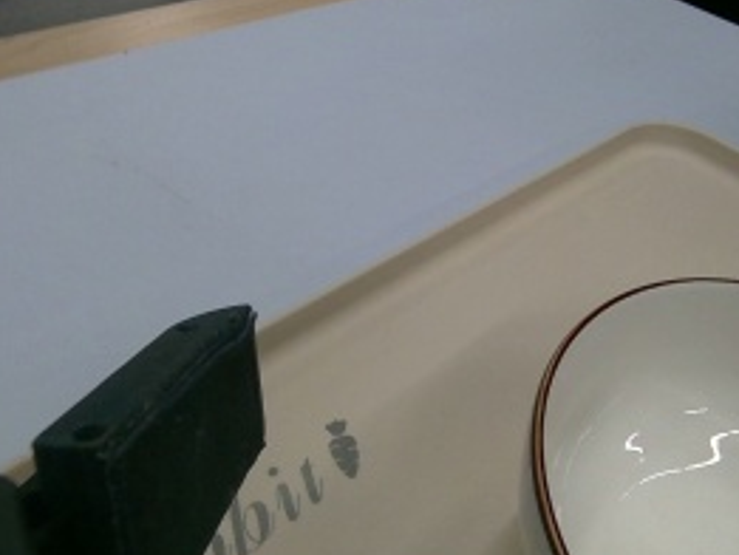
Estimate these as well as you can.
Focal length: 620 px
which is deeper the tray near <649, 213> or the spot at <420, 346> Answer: The tray near <649, 213>
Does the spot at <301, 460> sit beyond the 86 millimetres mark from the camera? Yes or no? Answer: Yes
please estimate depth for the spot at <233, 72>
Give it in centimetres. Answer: 35.7 centimetres
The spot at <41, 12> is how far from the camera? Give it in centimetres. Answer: 169.8 centimetres
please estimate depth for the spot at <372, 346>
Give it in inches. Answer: 8.6 inches
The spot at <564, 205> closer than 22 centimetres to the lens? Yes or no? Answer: No
